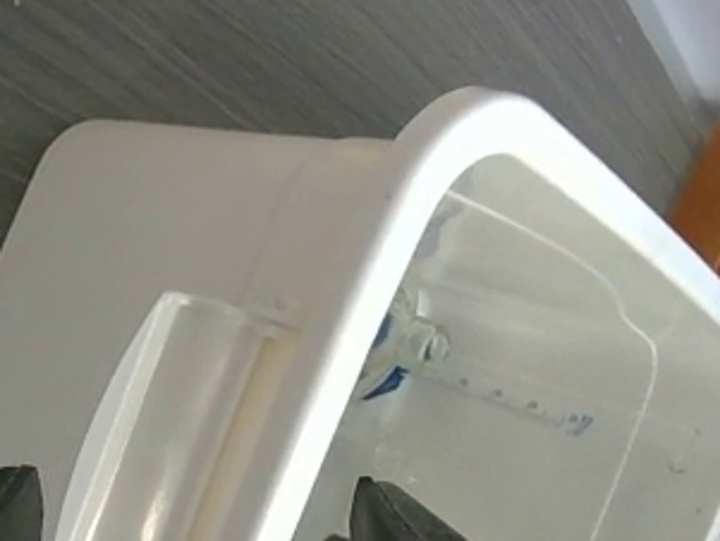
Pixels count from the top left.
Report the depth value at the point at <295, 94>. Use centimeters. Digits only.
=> 43.1
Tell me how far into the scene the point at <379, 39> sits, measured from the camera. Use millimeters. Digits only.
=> 466
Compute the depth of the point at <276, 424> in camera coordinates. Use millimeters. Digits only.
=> 204
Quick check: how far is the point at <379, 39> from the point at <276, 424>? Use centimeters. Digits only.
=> 29.9
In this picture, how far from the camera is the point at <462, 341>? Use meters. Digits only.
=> 0.524
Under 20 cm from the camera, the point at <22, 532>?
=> yes
